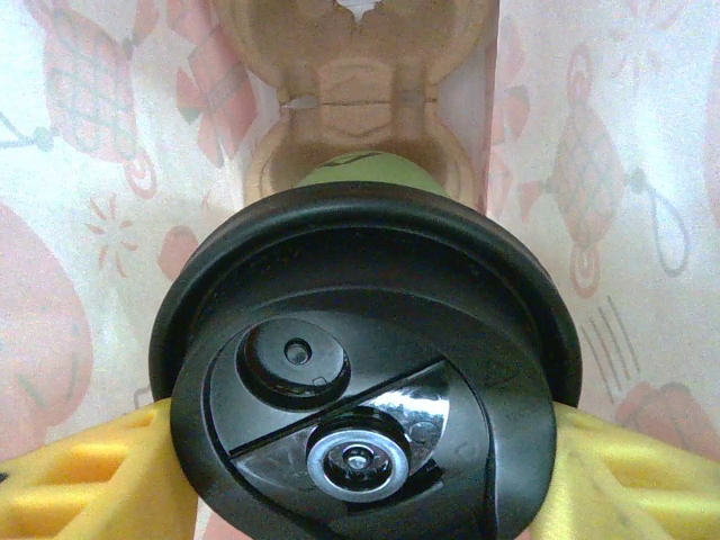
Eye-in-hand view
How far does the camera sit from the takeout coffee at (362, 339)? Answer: 0.072 metres
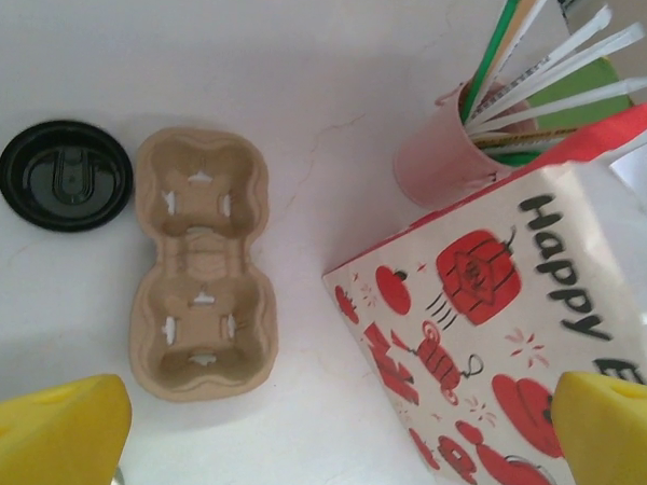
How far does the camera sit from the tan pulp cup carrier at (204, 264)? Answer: 0.324 metres
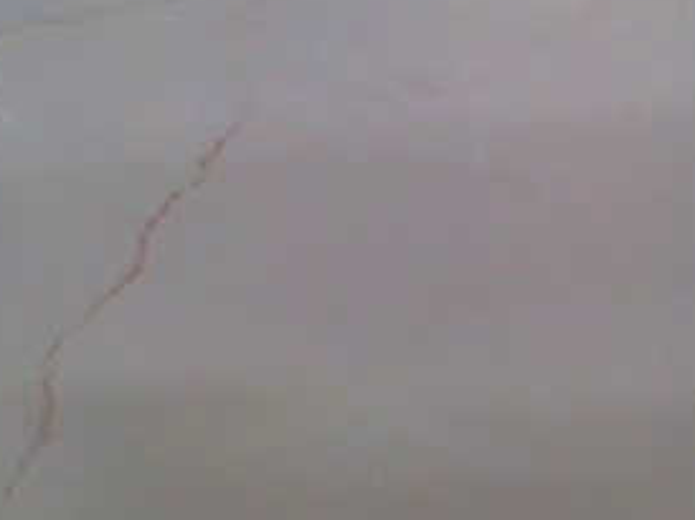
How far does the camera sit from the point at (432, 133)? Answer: 0.226 metres
